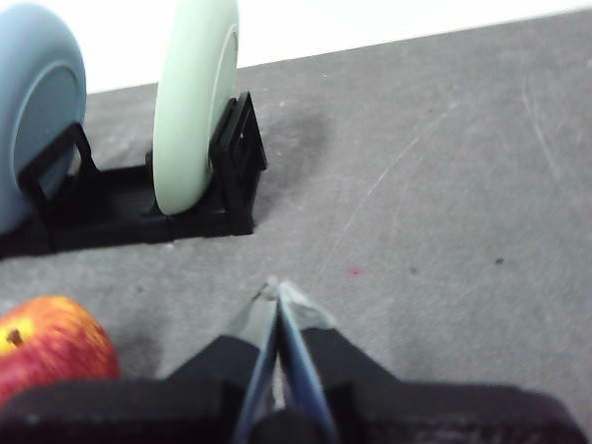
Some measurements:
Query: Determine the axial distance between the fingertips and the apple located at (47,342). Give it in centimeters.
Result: 6.6
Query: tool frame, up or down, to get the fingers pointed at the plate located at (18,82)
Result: up
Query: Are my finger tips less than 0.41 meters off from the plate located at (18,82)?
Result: yep
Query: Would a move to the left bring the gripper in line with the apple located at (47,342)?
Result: yep
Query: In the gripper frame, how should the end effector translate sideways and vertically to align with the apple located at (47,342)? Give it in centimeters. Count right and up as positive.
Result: -11.2, -6.8
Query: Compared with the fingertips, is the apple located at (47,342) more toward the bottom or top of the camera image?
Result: bottom
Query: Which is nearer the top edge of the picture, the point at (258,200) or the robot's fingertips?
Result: the point at (258,200)
